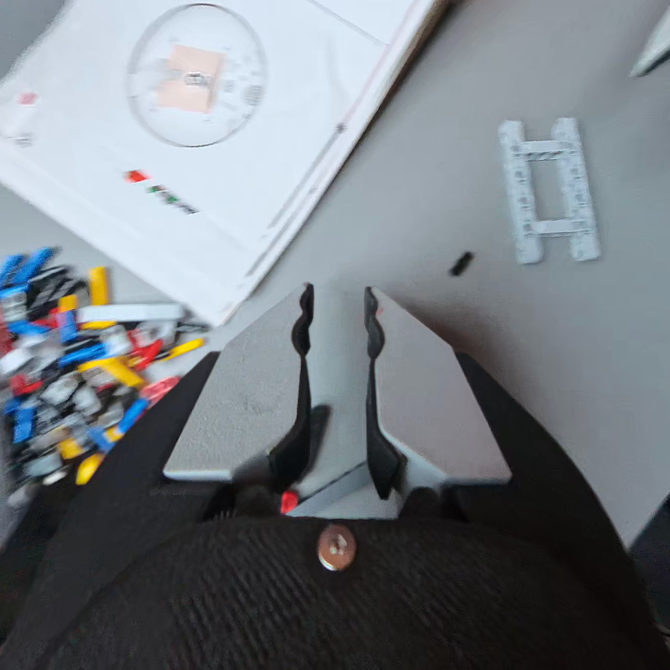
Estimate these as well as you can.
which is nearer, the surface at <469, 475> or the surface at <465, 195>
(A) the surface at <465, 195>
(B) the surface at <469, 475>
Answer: (B) the surface at <469, 475>
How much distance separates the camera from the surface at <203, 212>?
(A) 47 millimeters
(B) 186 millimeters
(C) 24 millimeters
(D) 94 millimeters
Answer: (B) 186 millimeters
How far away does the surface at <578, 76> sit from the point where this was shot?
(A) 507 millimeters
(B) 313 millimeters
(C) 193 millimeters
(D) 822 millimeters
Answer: (C) 193 millimeters
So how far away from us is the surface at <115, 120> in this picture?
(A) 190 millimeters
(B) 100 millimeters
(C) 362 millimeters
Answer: (A) 190 millimeters
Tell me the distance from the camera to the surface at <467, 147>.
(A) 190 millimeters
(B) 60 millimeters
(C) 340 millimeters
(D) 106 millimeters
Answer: (A) 190 millimeters
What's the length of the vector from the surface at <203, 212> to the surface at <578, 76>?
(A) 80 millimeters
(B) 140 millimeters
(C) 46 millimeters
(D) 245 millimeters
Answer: (D) 245 millimeters
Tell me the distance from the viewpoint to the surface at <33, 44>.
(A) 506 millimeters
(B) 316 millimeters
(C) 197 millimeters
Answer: (C) 197 millimeters
